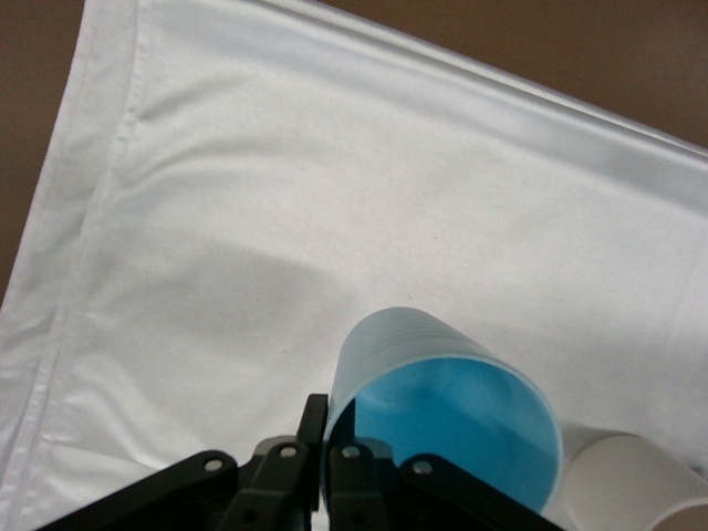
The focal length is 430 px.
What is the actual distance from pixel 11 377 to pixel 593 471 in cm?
43.6

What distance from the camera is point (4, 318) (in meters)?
0.321

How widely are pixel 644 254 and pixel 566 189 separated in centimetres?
7.6

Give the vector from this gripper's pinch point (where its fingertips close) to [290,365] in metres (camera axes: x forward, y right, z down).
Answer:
(0.158, -0.040, 0.009)

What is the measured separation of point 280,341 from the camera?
0.321 meters

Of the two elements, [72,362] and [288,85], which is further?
[72,362]

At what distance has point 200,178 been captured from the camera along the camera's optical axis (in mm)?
309

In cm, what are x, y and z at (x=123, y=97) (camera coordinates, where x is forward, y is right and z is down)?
(30.4, -16.7, -12.3)

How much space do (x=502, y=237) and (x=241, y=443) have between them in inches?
9.88

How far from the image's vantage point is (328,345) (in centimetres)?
32.1

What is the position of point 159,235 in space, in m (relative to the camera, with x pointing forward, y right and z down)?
(0.313, -0.145, -0.026)

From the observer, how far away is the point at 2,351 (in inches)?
12.71

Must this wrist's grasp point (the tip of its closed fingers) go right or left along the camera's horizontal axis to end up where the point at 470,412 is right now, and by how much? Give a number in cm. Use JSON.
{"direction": "right", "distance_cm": 6.0}

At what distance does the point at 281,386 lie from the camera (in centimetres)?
32.4

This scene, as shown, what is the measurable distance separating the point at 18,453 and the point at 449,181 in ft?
1.273

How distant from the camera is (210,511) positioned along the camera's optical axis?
0.354ft

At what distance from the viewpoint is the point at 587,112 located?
0.304 meters

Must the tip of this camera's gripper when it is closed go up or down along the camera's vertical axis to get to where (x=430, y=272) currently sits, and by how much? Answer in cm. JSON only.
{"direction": "up", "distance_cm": 6.1}

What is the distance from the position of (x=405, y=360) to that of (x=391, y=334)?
0.112ft

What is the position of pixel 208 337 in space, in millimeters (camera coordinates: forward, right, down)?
(321, -112, 51)

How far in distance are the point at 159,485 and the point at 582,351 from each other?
0.308m

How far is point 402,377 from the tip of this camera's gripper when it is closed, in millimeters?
62

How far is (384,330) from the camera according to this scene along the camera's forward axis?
0.174 m

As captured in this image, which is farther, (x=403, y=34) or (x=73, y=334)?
(x=73, y=334)
